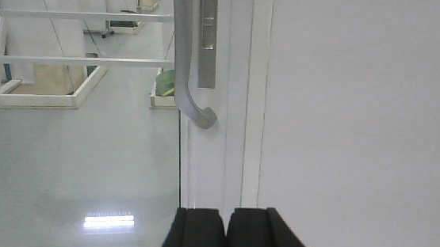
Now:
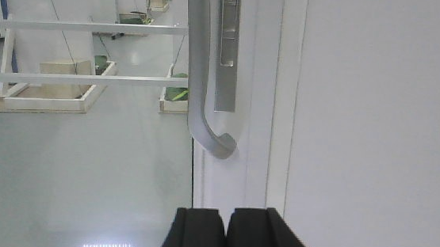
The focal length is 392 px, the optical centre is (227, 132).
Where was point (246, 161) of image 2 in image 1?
[226, 133]
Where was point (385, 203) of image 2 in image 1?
[346, 169]
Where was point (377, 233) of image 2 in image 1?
[341, 196]
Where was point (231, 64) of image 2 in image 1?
[210, 47]
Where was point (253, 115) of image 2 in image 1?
[230, 91]
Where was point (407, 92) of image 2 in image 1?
[360, 70]
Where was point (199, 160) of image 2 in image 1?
[185, 132]
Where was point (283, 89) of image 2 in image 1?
[255, 68]
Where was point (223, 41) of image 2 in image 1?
[204, 28]
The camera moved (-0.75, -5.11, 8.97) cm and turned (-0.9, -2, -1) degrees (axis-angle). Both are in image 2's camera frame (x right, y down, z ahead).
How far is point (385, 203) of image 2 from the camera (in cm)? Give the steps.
In image 1: (346, 169)
Lens distortion: small
Corrected for the turn = (346, 169) rotated by (0.9, 2, 1) degrees = (360, 165)
Parallax in y = 165 - 203 = -38 px
Pixels from centre = 165 - 132 = 33 px
Depth = (focal length * move down - pixels from centre * move ahead) / parallax = (392 * (-5.11) - 33 * 8.97) / (-38) = (-2003.12 - 296.01) / (-38) = -2299.13 / (-38) = 60.5 cm
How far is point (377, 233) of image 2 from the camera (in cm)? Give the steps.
In image 1: (341, 196)
Lens distortion: small
Corrected for the turn = (341, 196) rotated by (0.9, 2, 1) degrees = (355, 192)
Parallax in y = 192 - 233 = -41 px
Pixels from centre = 192 - 132 = 60 px
Depth = (focal length * move down - pixels from centre * move ahead) / parallax = (392 * (-5.11) - 60 * 8.97) / (-41) = (-2003.12 - 538.2) / (-41) = -2541.32 / (-41) = 62.0 cm
